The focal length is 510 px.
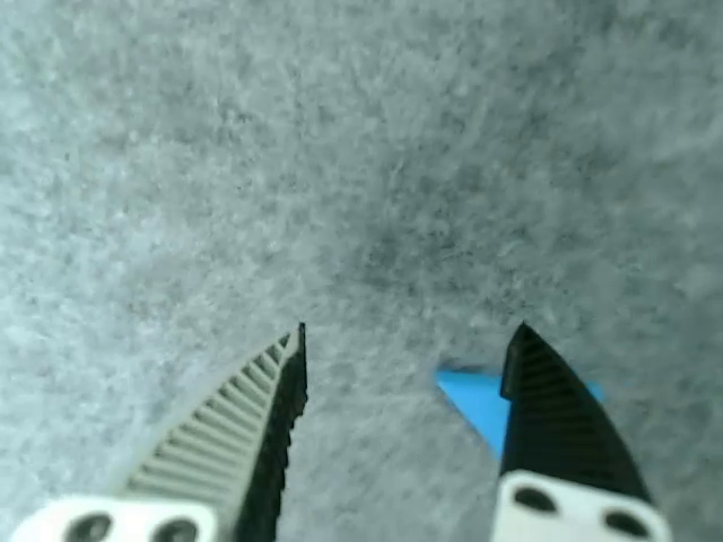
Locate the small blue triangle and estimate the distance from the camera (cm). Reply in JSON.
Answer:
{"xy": [475, 400], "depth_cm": 14.2}

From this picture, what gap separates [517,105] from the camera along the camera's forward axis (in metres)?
0.130

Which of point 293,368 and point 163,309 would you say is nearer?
point 293,368

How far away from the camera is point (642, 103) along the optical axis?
125mm

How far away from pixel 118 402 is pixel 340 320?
0.243ft

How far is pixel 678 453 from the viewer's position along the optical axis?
152 mm

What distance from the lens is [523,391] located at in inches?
4.02

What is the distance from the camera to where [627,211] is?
13.3 cm

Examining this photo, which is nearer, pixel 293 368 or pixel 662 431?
pixel 293 368

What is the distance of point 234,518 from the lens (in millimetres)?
75

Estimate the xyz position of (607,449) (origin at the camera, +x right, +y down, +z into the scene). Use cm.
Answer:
(4.2, 3.0, 8.5)

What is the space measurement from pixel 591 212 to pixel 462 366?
5.5 centimetres

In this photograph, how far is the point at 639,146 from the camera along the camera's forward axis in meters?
0.128

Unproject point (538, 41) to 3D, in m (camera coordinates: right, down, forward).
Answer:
(0.045, -0.055, 0.125)

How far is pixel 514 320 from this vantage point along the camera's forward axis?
5.70 inches

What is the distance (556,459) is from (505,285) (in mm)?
65

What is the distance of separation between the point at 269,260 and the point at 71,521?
83 mm
